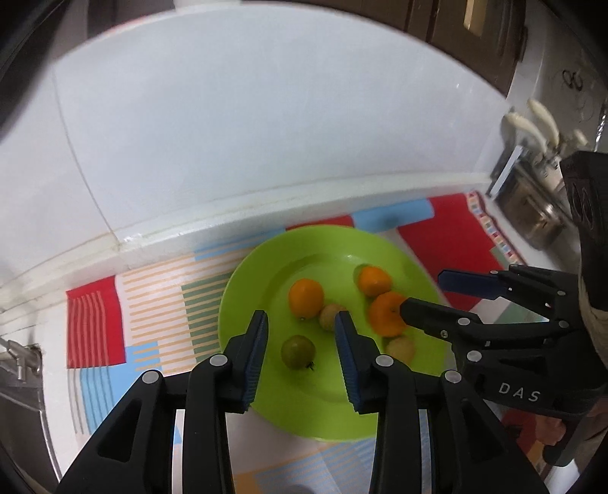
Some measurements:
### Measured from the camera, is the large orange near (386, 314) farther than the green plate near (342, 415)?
yep

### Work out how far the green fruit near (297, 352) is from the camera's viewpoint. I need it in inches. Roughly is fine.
7 in

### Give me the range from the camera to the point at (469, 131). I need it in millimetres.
267 mm

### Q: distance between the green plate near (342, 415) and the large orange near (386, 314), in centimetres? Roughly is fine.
9 cm

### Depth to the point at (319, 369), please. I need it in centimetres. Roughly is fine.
18 cm

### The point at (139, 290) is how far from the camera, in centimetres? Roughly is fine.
20 cm

